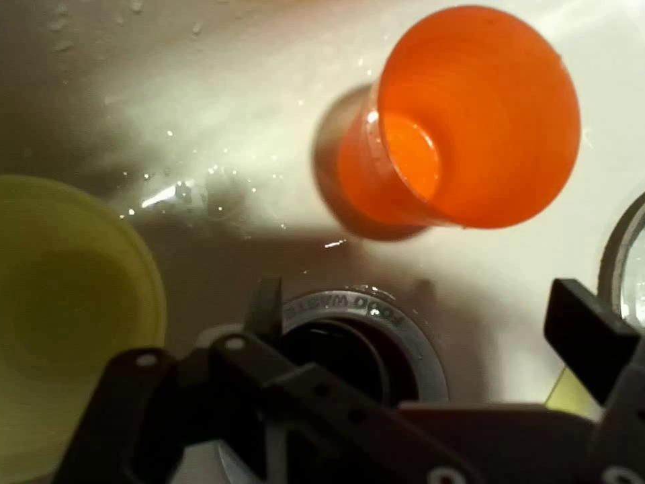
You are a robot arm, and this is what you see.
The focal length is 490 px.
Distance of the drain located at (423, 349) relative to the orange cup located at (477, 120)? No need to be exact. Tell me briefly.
About 0.11 metres, straight-line.
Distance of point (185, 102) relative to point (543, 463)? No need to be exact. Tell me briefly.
About 0.20 metres, straight-line.
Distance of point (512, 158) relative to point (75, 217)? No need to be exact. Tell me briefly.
About 0.16 metres, straight-line.
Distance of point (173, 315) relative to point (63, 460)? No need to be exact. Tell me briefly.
About 0.13 metres, straight-line.
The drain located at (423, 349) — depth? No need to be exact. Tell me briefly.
The drain located at (423, 349) sits about 0.24 metres away.
